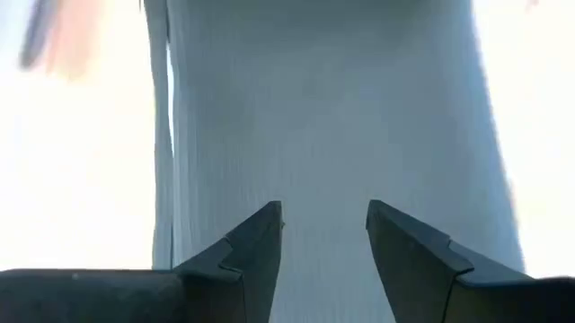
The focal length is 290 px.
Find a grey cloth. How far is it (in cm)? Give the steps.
Pixel: (332, 113)
Opposite edges: (157, 164), (498, 153)
Span in the image = sqrt((498 - 157)^2 + (164 - 153)^2) = 341 px
Actual span: about 18.9 cm
Distance from the camera = focal length * actual span / span in the image = 290 * 18.9 / 341 = 16.1 cm
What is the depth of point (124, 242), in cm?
16.7
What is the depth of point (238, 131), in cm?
17.2
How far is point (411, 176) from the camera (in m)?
0.155
